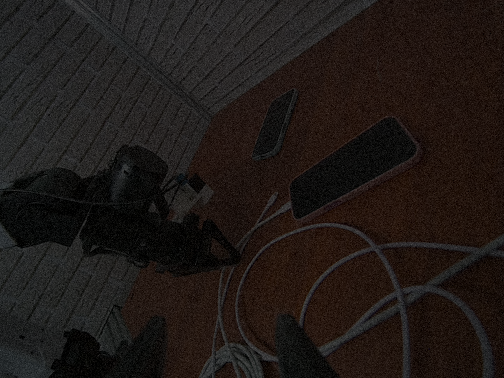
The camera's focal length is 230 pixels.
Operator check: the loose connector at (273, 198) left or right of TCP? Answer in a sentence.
I'm going with right.
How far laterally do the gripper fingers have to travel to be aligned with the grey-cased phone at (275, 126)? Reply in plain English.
102 mm right to line up with the grey-cased phone at (275, 126).
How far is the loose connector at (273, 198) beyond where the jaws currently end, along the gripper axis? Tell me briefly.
278 mm from the fingertips.
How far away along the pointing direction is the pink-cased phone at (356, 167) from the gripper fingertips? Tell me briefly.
Around 207 mm to go.
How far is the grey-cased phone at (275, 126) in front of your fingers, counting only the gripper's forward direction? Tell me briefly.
Close to 429 mm.
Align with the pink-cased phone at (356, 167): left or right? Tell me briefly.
Going by the photo, right.
